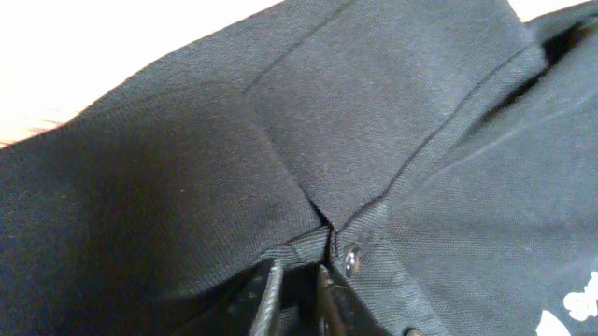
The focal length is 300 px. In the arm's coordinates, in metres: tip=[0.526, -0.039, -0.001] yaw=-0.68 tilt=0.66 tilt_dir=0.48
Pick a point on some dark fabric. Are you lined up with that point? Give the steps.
Dark fabric: at (378, 120)
Going straight down, the gripper lands at: (297, 276)
Gap right in the image ≈ 0.037 m
Gap up in the image ≈ 0.057 m
Image right, in the arm's axes = (cos(yaw), sin(yaw)) = (cos(-0.68), sin(-0.68)) = (0.778, -0.629)
Image up, in the arm's axes = (-sin(yaw), cos(yaw)) = (0.629, 0.778)
Move = gap right * image right + gap up * image up = 0.037 * (0.778, -0.629) + 0.057 * (0.629, 0.778) = (0.065, 0.021) m
Goal = tip + move = (0.526, -0.039) + (0.065, 0.021) = (0.591, -0.018) m
Distance to move = sqrt(0.065^2 + 0.021^2) = 0.068 m
Lined up (within 0.02 m)? 0.068 >= 0.02, so no
